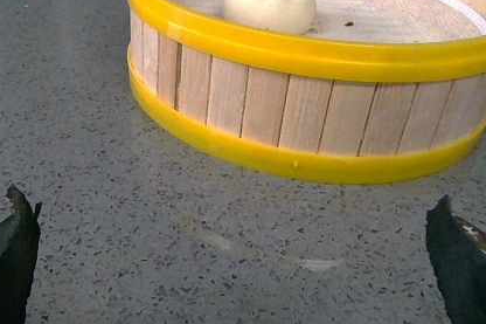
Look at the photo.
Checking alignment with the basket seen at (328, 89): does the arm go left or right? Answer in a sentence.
For the basket seen at (328, 89), it's right.
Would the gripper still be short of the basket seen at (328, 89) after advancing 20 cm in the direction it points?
Nope.
